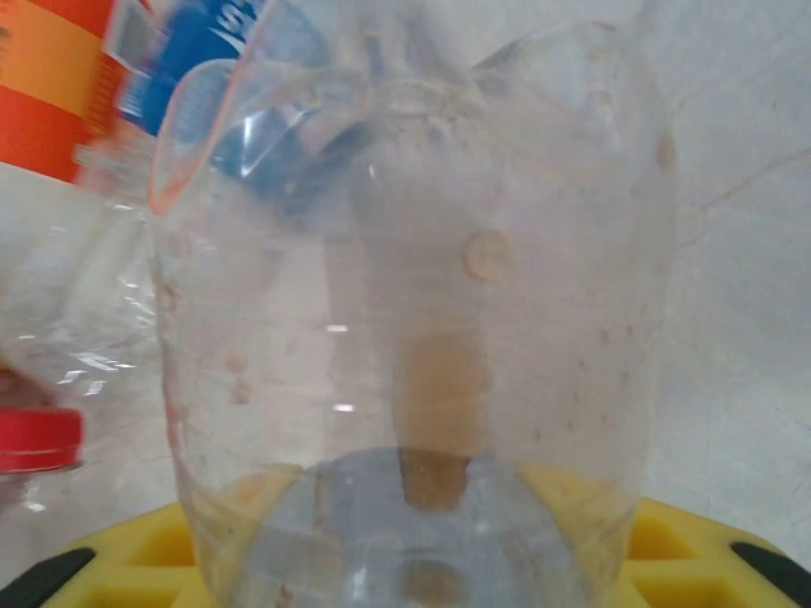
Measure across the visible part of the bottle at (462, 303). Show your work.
True span ≈ 17.8 cm
Edge pixels: (157, 303), (662, 303)
Apparent span = 662 - 157 = 505 px
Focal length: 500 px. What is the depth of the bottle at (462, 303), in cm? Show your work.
Depth = focal length × true span / apparent span = 500 × 17.8 / 505 = 17.6 cm
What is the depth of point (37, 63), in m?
0.16
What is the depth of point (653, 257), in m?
0.15
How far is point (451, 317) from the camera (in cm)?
16.1
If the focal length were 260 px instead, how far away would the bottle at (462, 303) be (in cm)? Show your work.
Depth = focal length × true span / apparent span = 260 × 17.8 / 505 = 9.2 cm
